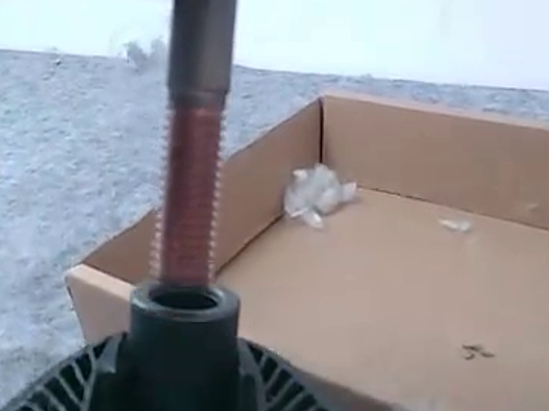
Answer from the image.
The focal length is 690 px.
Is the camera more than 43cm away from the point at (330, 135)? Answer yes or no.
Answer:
No.
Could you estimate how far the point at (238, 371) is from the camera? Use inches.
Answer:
Approx. 5in.
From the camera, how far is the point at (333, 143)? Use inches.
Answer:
Approx. 12in.
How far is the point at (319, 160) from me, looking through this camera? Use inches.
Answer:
Approx. 12in.
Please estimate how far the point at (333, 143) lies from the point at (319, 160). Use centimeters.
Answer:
Approx. 1cm.
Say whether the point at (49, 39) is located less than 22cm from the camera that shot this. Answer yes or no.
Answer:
No.
